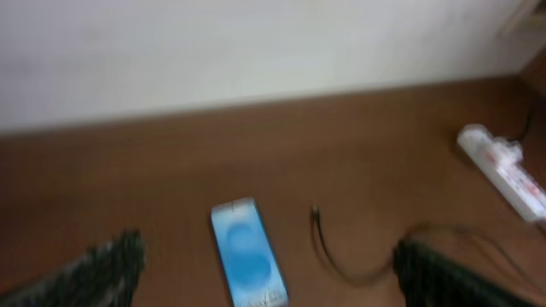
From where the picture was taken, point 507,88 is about 32 inches away.
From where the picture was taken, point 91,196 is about 18 inches away.
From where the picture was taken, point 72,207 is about 17 inches away.
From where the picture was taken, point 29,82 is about 17 inches away.
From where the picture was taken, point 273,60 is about 21 inches away.
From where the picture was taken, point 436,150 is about 24 inches away.
